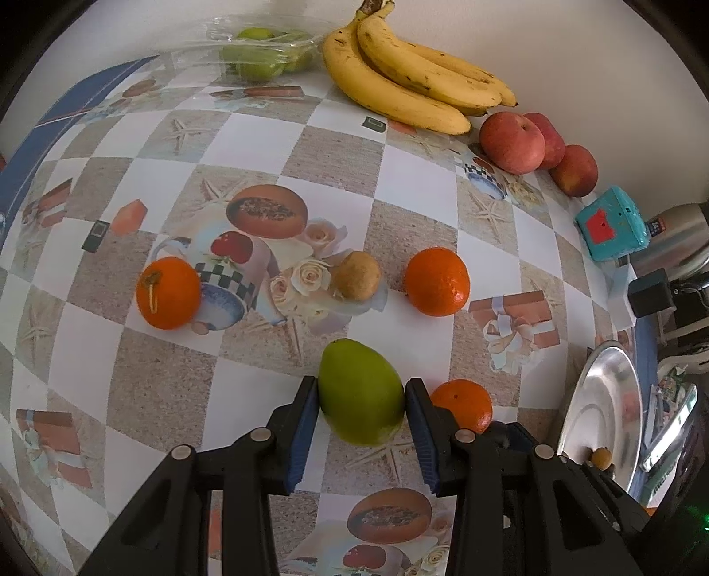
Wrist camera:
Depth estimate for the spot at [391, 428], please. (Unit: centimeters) 10.8 cm
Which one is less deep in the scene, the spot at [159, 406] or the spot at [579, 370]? the spot at [159, 406]
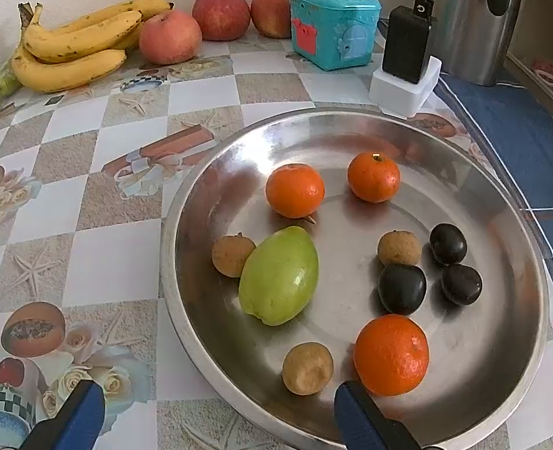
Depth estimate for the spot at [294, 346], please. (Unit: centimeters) 16.6 cm
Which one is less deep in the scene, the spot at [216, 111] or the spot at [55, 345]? the spot at [55, 345]
